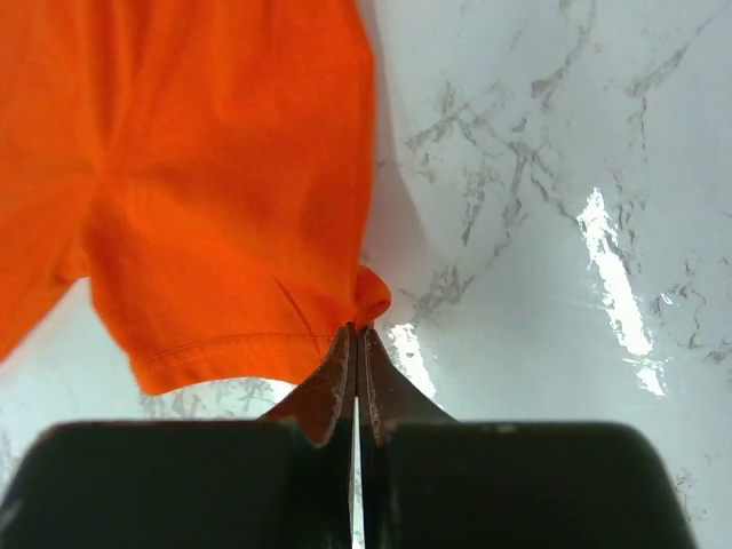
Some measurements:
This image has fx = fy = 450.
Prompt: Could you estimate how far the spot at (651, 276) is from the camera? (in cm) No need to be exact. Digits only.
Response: 14

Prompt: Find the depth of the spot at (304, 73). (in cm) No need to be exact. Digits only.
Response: 16

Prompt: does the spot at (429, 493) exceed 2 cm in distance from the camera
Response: yes

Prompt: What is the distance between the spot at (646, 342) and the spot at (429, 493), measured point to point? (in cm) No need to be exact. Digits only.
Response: 14

